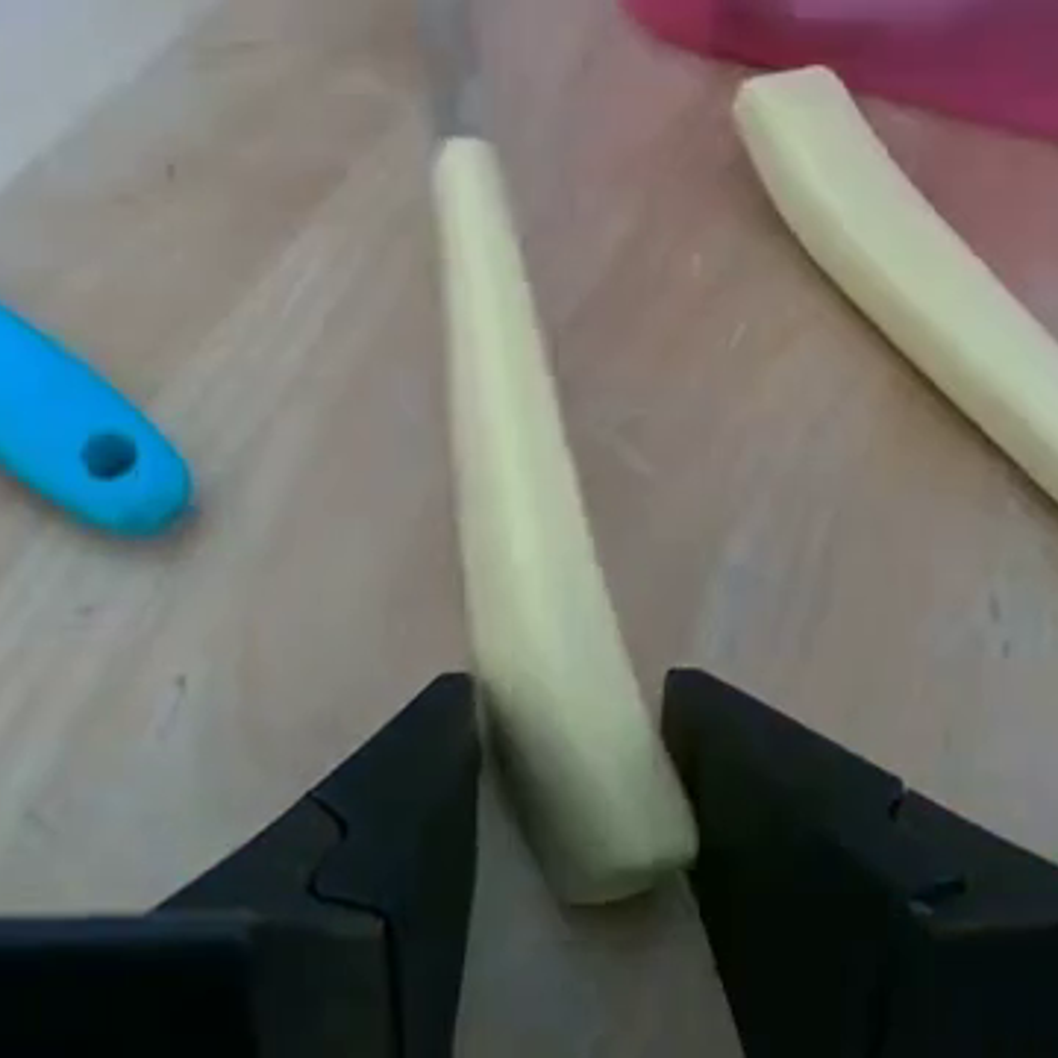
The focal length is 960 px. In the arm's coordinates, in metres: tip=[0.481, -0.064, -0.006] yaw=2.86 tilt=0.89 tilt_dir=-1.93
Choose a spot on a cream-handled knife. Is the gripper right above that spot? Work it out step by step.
Cream-handled knife: at (524, 504)
Spot straight below the gripper: (560, 704)
Offset right in the image ~ -0.005 m
Offset up in the image ~ 0.020 m
Image right, in the arm's axes = (cos(yaw), sin(yaw)) = (cos(2.86), sin(2.86)) = (-0.961, 0.278)
Image up, in the arm's axes = (-sin(yaw), cos(yaw)) = (-0.278, -0.961)
Move = offset right * image right + offset up * image up = -0.005 * (-0.961, 0.278) + 0.020 * (-0.278, -0.961) = (-0.001, -0.021) m
Target = tip + move = (0.481, -0.064) + (-0.001, -0.021) = (0.480, -0.085) m
Distance to move = sqrt((-0.001)**2 + (-0.021)**2) = 0.021 m
Lined up (within 0.02 m)? 0.021 >= 0.02, so no
